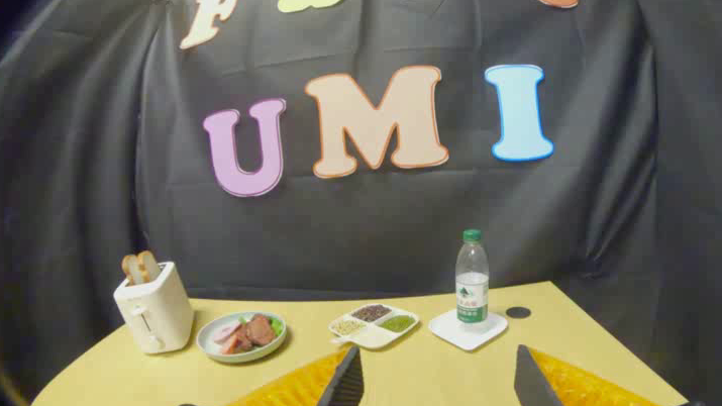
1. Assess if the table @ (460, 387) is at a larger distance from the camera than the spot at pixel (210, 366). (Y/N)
N
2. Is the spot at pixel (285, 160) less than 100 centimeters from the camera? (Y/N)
Y
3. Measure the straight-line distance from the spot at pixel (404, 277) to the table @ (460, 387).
0.444 meters
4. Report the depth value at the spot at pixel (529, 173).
0.744 meters
